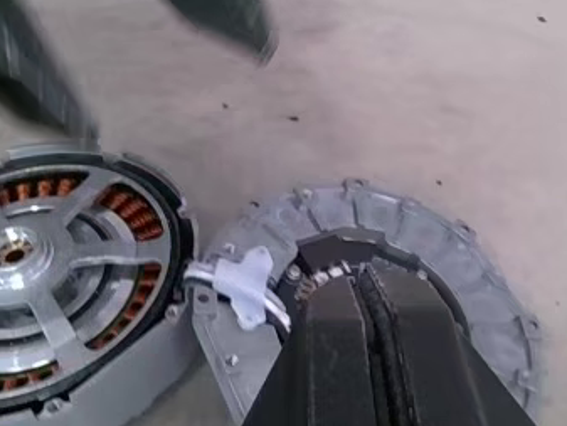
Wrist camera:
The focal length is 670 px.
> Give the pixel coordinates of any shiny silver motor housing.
column 90, row 406
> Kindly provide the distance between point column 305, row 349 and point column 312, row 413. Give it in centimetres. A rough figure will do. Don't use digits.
one centimetre
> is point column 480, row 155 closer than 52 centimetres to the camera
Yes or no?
yes
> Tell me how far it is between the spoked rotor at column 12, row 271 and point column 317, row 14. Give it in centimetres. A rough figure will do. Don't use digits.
eighteen centimetres
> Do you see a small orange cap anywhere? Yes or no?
no
